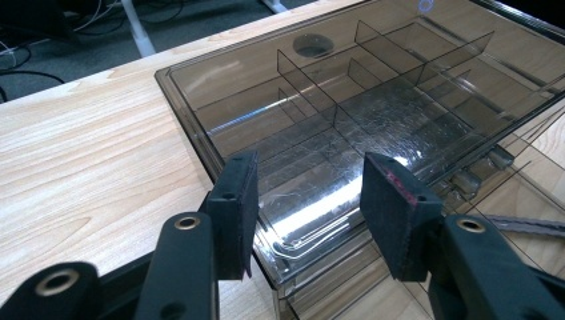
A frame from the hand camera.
Behind the surface at (404, 212), at a greater camera distance, sits the surface at (64, 56), by fifty-one inches.
Behind the surface at (223, 246), at a greater camera distance, sits the surface at (47, 238), by five inches.
Behind the surface at (88, 207), at a greater camera distance, sits the surface at (85, 58), by forty-five inches.
In camera coordinates, the surface at (495, 84) has a depth of eight inches.
The Euclidean distance from the surface at (47, 238) to the surface at (404, 212) measures ten inches.
The surface at (223, 246) and the surface at (85, 58) are sixty-five inches apart.
